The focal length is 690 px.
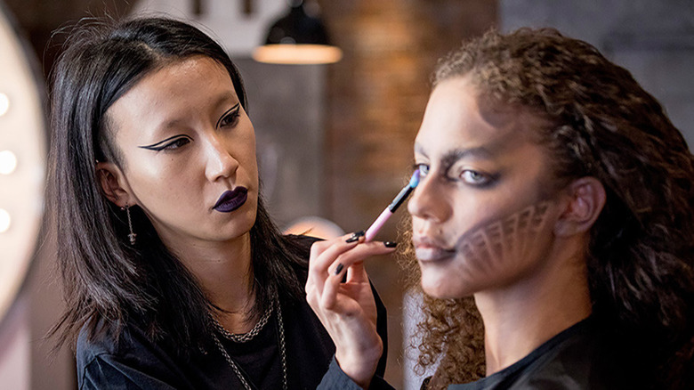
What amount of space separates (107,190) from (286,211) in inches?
105

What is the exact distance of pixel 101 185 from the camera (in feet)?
3.97

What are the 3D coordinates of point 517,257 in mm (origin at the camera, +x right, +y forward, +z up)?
(197, 795, -73)

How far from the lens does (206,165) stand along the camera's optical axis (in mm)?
1103

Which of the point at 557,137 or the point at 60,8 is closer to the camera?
the point at 557,137

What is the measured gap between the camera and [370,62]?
3.94 metres

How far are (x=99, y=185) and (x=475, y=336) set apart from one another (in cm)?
69

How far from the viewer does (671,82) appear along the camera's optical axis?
3490 mm

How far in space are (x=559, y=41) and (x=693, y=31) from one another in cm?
309

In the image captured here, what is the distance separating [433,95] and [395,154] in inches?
122

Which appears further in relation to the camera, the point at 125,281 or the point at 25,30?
the point at 25,30

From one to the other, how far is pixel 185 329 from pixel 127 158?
30 cm

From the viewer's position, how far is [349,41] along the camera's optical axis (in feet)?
13.0

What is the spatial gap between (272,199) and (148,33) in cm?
273

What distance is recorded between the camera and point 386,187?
13.1 ft

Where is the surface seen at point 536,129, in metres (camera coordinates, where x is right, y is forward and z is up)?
(0.21, 0.78, 0.07)

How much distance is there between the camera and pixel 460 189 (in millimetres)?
799

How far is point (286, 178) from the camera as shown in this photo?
12.7 feet

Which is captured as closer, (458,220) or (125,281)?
(458,220)

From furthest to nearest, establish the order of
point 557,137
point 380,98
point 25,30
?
point 380,98
point 25,30
point 557,137

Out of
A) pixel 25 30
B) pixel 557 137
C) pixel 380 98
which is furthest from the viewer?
pixel 380 98

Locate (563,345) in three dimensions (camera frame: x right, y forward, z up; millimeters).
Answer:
(245, 778, -171)

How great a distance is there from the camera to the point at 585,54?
81cm
